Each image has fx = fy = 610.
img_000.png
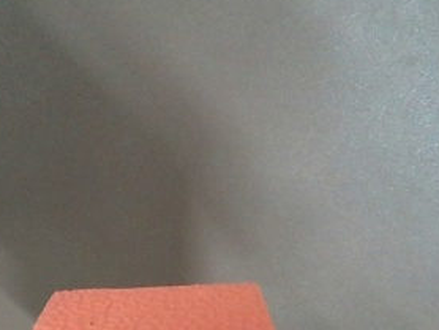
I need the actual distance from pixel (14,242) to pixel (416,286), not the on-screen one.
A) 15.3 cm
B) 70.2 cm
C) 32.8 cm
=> A) 15.3 cm
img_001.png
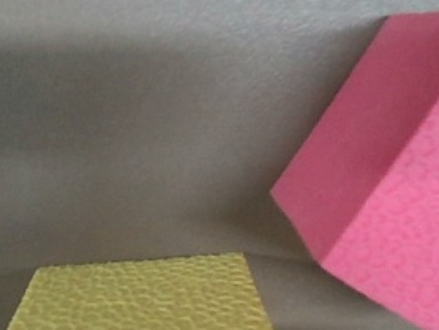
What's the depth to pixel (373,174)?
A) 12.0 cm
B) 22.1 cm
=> A) 12.0 cm
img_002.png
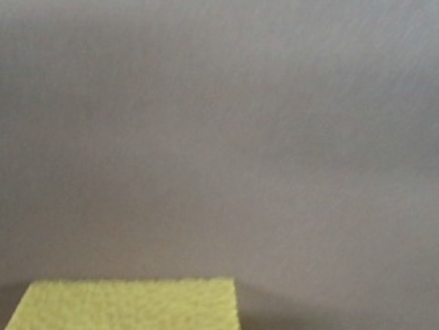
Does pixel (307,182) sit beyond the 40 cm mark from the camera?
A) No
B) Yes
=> A) No
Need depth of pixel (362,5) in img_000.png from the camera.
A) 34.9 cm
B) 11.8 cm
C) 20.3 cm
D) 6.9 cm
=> C) 20.3 cm
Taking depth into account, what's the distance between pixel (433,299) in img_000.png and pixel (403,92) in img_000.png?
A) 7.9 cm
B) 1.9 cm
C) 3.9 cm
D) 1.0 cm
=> A) 7.9 cm
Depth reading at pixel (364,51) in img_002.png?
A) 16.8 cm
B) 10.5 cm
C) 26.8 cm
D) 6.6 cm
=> A) 16.8 cm
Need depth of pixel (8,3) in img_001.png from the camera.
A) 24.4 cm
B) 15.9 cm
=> B) 15.9 cm
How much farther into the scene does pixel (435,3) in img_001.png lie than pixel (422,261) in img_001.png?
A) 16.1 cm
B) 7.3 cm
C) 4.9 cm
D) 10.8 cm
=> C) 4.9 cm
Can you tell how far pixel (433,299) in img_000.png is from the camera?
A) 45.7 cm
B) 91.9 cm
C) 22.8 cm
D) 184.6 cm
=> C) 22.8 cm
